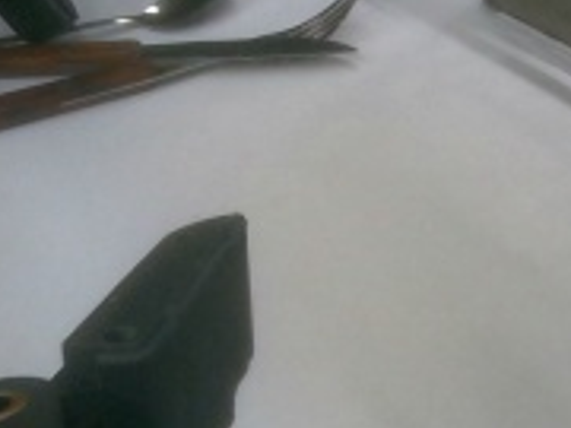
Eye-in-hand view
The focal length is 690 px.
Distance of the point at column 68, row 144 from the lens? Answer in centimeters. I'd say 31.4 centimeters.
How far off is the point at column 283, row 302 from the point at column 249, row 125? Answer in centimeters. roughly 9.2 centimeters
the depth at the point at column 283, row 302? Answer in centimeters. 22.7 centimeters from the camera.
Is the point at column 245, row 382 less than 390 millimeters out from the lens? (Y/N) Y
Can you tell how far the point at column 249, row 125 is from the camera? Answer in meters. I'd estimate 0.291 meters.
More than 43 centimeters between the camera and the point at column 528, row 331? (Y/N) N
